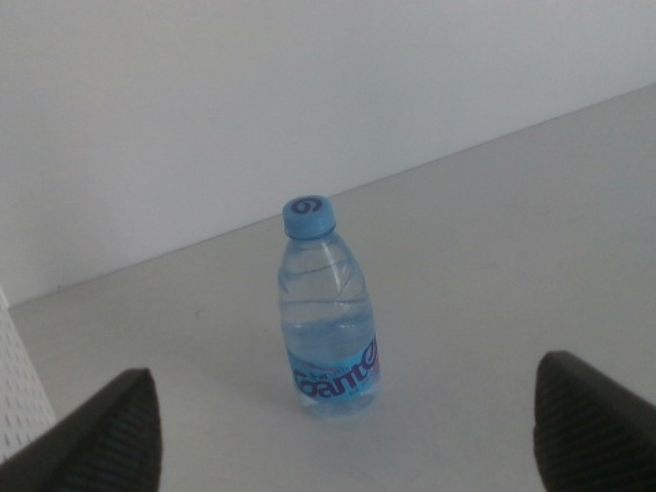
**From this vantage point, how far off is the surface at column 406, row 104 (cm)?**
Somewhere near 71 cm.

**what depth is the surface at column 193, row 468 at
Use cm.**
Somewhere near 43 cm.

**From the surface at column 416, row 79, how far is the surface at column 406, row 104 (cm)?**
They're about 3 cm apart.

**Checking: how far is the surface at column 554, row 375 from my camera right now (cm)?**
The depth is 11 cm.

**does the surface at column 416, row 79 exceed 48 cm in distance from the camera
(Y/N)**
Y

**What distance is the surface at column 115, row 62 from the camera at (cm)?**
The depth is 56 cm.

